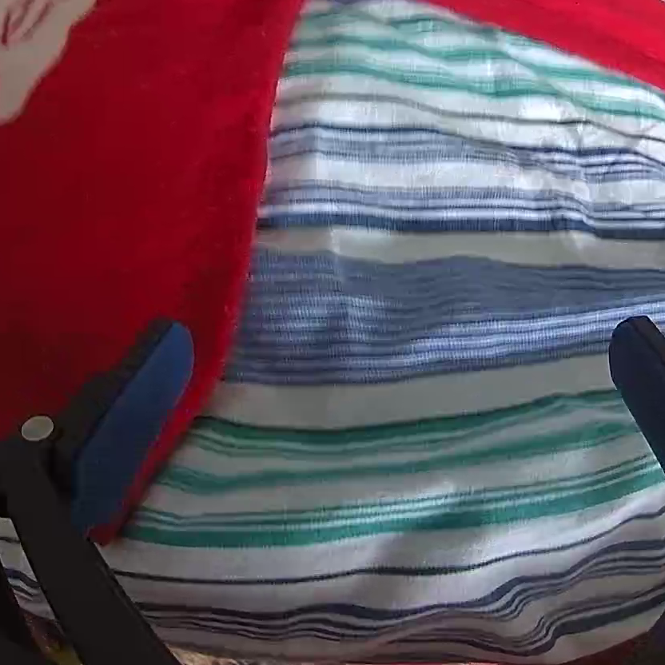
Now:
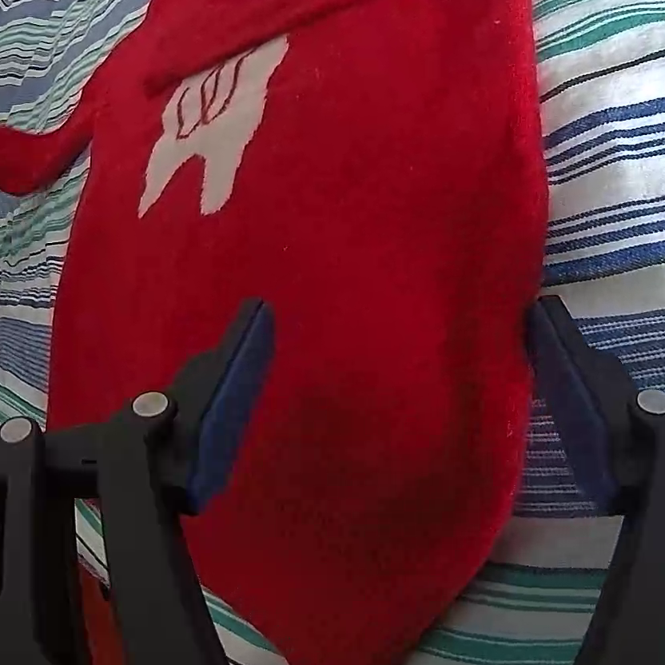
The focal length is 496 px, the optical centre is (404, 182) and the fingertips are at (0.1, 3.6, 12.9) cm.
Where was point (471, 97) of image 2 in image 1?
[227, 88]
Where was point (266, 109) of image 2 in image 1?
[65, 50]
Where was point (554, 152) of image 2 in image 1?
[274, 140]
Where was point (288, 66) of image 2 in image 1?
[91, 20]
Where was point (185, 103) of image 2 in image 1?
out of view
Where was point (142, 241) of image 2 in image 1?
out of view
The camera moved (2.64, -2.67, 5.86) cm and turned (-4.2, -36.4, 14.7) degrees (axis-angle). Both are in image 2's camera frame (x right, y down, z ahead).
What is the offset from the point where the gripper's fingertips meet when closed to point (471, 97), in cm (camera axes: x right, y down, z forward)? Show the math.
Same point in image 1: (227, 88)
Lens distortion: too large to triangulate
Depth by eye ≈ 16.3 cm
Right of the camera = (x - centre x) · depth / focal length = (471 - 404) · 16.3 / 496 = 2.2 cm
Down from the camera = (y - centre y) · depth / focal length = (97 - 182) · 16.3 / 496 = -2.8 cm
From the fingertips = (right, down, depth) - fingertips = (2.2, -2.8, 16.3) - (0.1, 3.6, 12.9) = (2.1, -6.4, 3.4) cm
Between the fingers? no
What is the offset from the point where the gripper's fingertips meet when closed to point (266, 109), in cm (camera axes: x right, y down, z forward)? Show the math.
Same point in image 1: (65, 50)
Lens distortion: too large to triangulate
Depth by eye ≈ 22.8 cm
Right of the camera ≈ -6.6 cm
Down from the camera ≈ -3.5 cm
From the fingertips = (right, down, depth) - fingertips = (-6.6, -3.5, 22.8) - (0.1, 3.6, 12.9) = (-6.7, -7.1, 9.9) cm
Between the fingers? no
